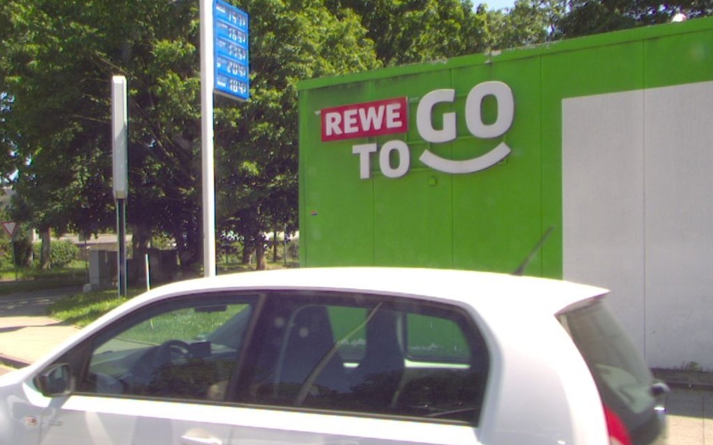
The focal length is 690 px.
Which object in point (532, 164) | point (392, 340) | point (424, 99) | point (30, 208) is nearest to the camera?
point (392, 340)

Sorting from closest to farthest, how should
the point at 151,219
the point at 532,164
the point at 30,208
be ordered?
the point at 532,164 < the point at 30,208 < the point at 151,219

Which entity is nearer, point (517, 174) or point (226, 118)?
point (517, 174)

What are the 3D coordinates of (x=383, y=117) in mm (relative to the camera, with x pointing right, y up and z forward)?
(347, 1372, 9652)

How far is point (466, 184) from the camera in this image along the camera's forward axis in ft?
30.4

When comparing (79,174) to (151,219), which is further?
(151,219)

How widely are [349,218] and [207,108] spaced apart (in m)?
5.30

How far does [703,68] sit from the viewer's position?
8262 mm

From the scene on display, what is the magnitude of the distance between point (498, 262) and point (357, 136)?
2523 millimetres

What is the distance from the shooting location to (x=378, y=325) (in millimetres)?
3029

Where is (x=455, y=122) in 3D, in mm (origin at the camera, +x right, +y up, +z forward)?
(1240, 1231, 9244)

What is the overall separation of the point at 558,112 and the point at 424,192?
1864mm

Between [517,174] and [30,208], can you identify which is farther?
[30,208]

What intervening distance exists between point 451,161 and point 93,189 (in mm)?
17203

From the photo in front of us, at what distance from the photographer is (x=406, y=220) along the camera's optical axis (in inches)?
378

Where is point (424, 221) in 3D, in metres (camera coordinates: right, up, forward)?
(0.89, 0.00, 9.49)

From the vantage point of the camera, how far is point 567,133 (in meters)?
8.82

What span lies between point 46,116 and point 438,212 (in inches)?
637

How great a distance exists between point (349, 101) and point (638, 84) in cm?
360

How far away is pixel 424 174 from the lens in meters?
9.50

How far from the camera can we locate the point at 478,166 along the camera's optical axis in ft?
29.8

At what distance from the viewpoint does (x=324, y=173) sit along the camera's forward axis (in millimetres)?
10116

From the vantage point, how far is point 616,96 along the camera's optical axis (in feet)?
28.2
